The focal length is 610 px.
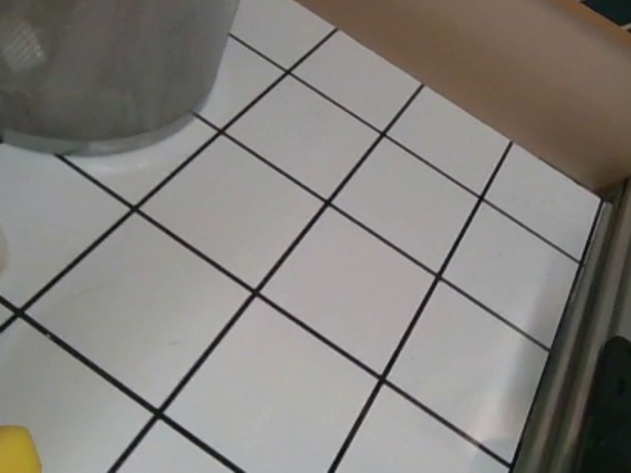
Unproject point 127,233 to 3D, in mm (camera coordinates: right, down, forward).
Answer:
(-123, -2, 399)

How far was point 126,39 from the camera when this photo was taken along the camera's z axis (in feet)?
1.129

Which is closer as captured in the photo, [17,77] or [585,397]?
[17,77]

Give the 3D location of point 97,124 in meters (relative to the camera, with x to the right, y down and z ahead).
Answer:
(-0.142, -0.073, 0.398)

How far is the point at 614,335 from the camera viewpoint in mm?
468

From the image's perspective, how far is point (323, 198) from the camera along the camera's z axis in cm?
46.4

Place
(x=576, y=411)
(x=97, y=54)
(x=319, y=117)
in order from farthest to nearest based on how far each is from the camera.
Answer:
(x=319, y=117) > (x=576, y=411) > (x=97, y=54)

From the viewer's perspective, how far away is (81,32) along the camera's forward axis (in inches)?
13.10

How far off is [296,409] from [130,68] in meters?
0.228

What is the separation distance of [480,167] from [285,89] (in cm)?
18.4

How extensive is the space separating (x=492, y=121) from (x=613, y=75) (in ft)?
0.420

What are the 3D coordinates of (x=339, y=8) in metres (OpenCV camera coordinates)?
(0.026, -0.243, 0.645)

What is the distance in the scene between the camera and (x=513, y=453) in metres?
0.390

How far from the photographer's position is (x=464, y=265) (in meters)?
0.467

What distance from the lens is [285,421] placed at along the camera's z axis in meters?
0.359

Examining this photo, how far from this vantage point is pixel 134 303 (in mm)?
373

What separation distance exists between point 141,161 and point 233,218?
0.078 meters

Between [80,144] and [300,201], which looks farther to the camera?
[300,201]

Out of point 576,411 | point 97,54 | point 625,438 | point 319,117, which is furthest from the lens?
point 319,117

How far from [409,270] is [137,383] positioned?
208mm

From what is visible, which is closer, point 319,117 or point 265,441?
point 265,441

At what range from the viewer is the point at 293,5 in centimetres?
58.9

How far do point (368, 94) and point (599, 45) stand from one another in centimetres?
21.5
